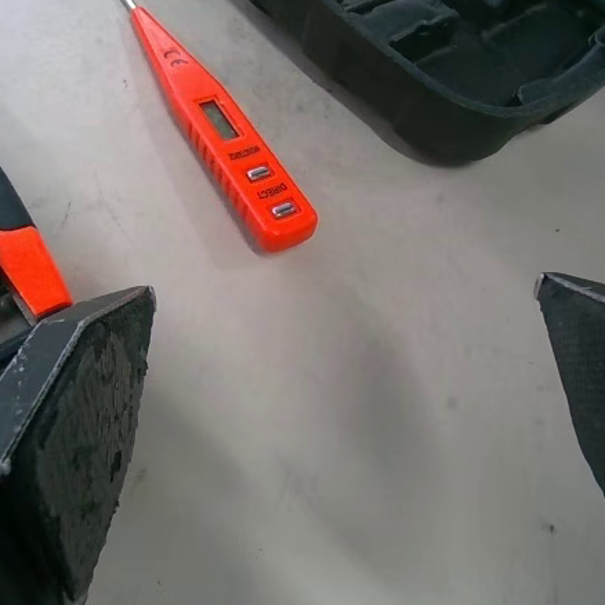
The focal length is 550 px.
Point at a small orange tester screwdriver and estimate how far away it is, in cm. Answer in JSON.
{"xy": [275, 210], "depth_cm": 13.9}
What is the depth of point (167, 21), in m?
0.173
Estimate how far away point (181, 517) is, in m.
0.104
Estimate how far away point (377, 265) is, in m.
0.145
